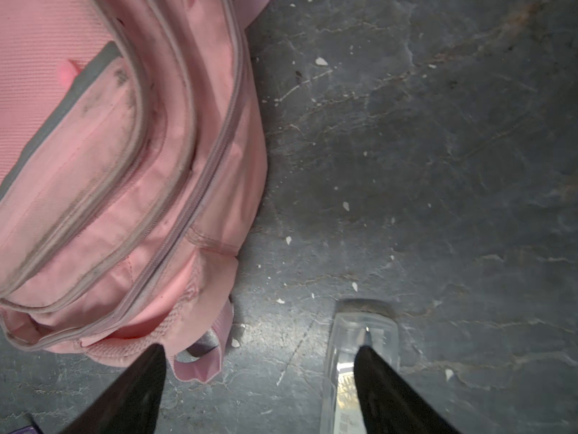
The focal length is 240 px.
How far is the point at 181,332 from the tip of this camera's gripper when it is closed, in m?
0.09

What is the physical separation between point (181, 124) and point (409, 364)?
22.4 cm

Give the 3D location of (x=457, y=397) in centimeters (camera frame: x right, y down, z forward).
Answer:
(11.5, 11.7, 18.1)

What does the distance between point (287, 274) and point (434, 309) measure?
106 millimetres

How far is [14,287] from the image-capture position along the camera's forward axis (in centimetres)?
15.8

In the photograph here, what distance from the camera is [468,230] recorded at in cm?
17.8

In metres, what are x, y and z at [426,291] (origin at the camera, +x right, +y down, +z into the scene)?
(0.096, 0.049, 0.183)

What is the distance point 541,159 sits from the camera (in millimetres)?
170

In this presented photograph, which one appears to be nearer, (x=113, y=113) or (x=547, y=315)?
(x=113, y=113)

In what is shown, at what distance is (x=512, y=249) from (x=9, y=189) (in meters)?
0.34

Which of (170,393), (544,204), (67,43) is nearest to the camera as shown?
(67,43)

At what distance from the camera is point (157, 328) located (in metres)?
0.16

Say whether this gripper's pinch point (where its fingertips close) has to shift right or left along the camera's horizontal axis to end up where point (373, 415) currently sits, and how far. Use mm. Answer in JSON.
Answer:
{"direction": "right", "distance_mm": 36}

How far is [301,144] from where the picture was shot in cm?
19.6

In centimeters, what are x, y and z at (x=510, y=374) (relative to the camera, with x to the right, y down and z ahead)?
(14.4, 9.7, 17.5)

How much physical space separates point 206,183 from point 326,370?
16.3cm

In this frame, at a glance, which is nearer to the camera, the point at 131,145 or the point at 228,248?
the point at 131,145

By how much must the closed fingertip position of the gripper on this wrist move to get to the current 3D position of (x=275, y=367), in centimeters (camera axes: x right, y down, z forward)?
(-0.3, 6.7, 10.8)

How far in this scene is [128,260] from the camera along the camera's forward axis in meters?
0.16

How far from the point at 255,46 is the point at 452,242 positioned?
0.675ft

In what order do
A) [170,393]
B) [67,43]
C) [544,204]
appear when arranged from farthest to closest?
[170,393] > [544,204] > [67,43]

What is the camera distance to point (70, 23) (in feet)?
0.43

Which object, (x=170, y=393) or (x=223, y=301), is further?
(x=170, y=393)

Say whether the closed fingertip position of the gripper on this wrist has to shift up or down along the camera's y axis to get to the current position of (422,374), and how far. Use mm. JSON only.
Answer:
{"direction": "down", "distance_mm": 54}

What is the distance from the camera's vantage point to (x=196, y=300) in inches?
5.90

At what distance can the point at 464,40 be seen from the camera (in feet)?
0.58

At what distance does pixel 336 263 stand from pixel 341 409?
0.10 m
